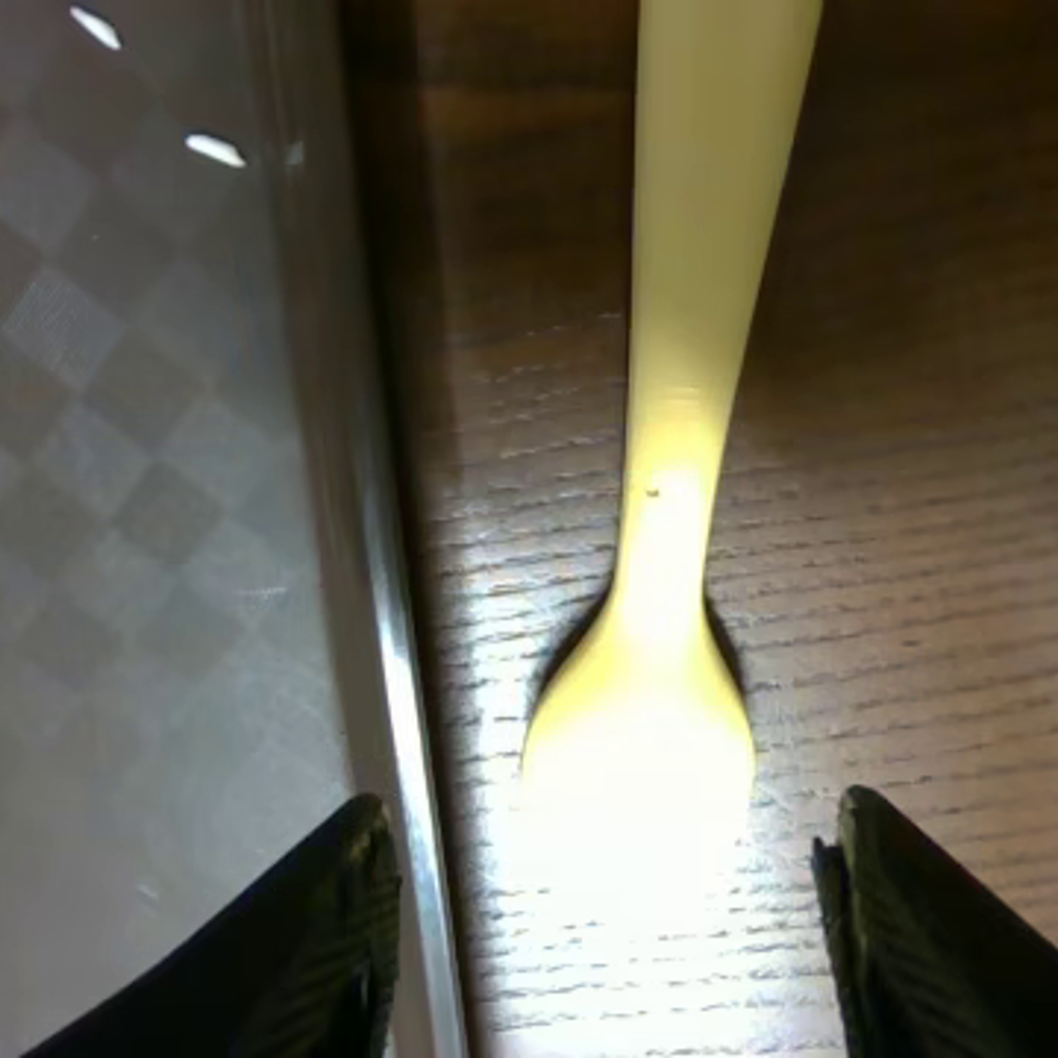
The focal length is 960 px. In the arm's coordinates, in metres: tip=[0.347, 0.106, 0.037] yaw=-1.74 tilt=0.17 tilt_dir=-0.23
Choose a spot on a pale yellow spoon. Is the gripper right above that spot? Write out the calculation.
Pale yellow spoon: pixel (642, 750)
Where the gripper would land: (594, 682)
Gap right in the image ≈ 0.007 m
Gap up in the image ≈ -0.011 m
Image right, in the arm's axes = (cos(yaw), sin(yaw)) = (cos(-1.74), sin(-1.74)) = (-0.168, -0.986)
Image up, in the arm's axes = (-sin(yaw), cos(yaw)) = (0.986, -0.168)
Move = gap right * image right + gap up * image up = 0.007 * (-0.168, -0.986) + (-0.011) * (0.986, -0.168) = (-0.012, -0.005) m
Target = tip + move = (0.347, 0.106) + (-0.012, -0.005) = (0.335, 0.101) m
Length of the move = sqrt((-0.012)^2 + (-0.005)^2) = 0.013 m
Lined up (within 0.02 m)? 0.013 < 0.02, so yes
